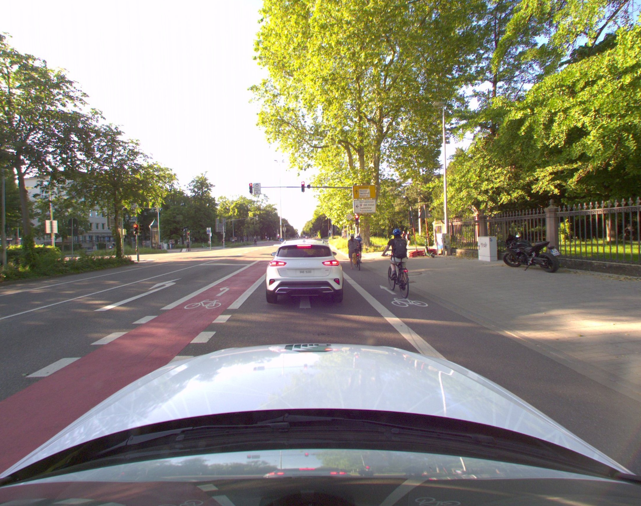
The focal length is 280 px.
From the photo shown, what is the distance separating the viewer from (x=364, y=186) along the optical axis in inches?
878

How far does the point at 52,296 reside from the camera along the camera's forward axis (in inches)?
307

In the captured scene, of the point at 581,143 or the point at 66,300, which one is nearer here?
the point at 66,300

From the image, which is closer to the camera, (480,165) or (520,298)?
(520,298)

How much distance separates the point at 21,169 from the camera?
12.8m

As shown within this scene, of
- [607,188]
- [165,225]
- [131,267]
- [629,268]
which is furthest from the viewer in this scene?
[165,225]

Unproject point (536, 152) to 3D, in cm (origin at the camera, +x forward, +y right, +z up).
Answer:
(969, 711, 332)

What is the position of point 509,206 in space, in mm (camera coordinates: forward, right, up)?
(32392, 20716, 5156)

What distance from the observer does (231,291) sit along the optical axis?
26.5 feet

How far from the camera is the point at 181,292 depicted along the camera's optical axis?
805 cm

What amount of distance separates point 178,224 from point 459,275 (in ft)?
204

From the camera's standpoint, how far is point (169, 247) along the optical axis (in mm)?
52946

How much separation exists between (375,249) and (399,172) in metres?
6.73

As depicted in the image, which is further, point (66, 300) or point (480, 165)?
point (480, 165)

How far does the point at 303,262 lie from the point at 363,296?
6.94ft

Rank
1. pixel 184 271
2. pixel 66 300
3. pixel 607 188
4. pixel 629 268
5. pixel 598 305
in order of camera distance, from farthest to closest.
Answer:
pixel 607 188, pixel 184 271, pixel 629 268, pixel 66 300, pixel 598 305

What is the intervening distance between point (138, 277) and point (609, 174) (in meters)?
29.7

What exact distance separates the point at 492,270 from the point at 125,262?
22.1 meters

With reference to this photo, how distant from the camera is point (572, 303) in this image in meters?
5.94

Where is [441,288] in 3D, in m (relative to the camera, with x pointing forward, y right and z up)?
(8.32, 3.37, -0.97)

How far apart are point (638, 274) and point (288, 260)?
876cm

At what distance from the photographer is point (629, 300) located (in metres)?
5.81

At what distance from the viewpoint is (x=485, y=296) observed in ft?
23.0
